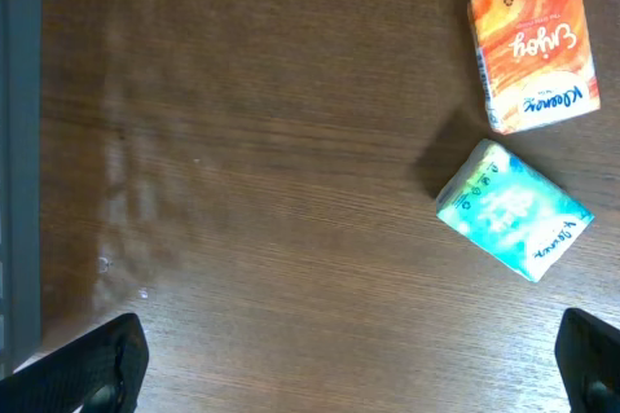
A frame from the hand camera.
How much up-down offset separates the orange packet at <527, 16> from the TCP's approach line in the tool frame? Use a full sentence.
From the hand camera's perspective, the orange packet at <527, 16> is offset from the gripper centerline by 57mm up.
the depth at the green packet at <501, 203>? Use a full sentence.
The camera sees the green packet at <501, 203> at a depth of 235mm.
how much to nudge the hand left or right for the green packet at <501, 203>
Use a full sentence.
The side offset from the fingertips to the green packet at <501, 203> works out to 82mm to the right.
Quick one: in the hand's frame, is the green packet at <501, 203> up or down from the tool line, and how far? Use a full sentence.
The up/down offset of the green packet at <501, 203> from the tool axis, in the end effector's frame, is 40mm down.
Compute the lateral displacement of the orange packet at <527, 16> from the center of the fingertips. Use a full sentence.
With respect to the gripper tips, the lateral displacement of the orange packet at <527, 16> is 88mm to the right.
